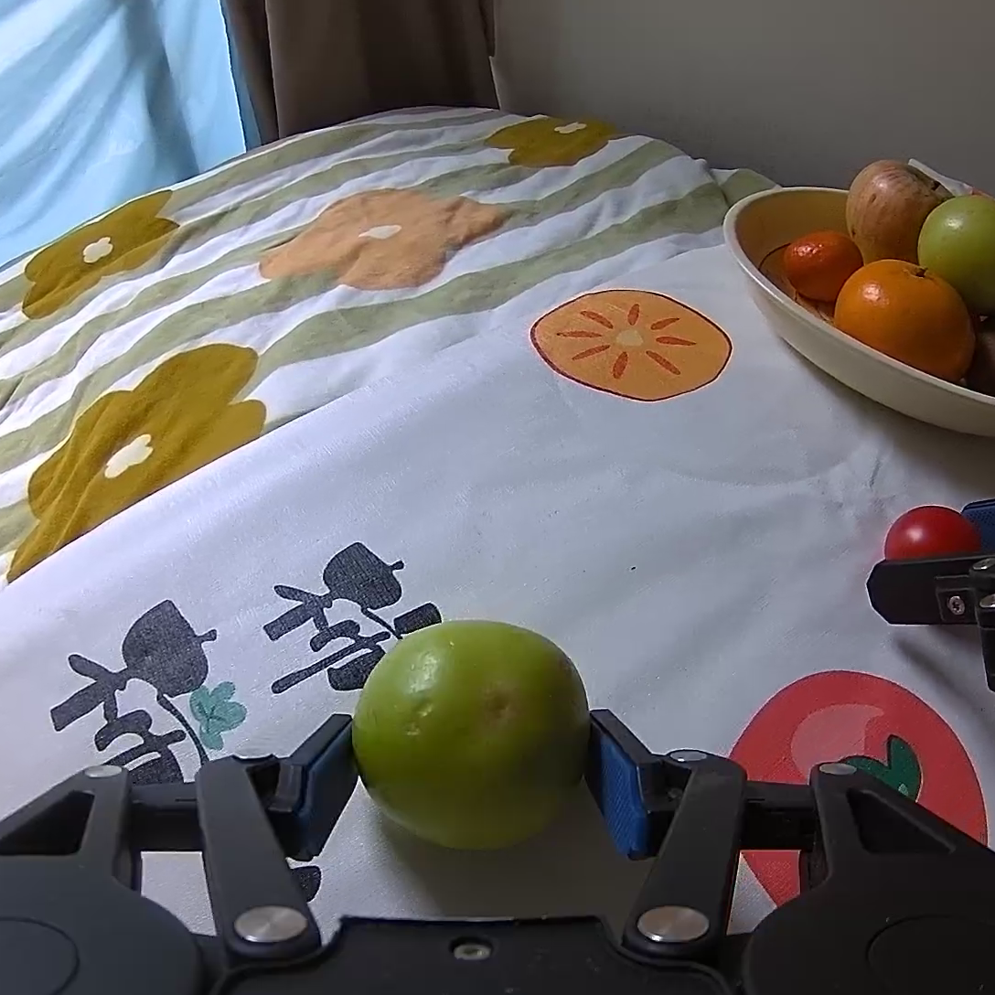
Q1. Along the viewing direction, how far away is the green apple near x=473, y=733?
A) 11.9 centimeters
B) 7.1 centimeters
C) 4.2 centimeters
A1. A

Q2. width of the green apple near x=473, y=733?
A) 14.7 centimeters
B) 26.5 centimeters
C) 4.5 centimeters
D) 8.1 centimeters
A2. C

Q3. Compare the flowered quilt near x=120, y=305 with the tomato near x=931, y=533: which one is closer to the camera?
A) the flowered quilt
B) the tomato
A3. B

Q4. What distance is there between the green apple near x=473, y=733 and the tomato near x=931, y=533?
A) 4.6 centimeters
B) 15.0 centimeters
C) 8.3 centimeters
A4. B

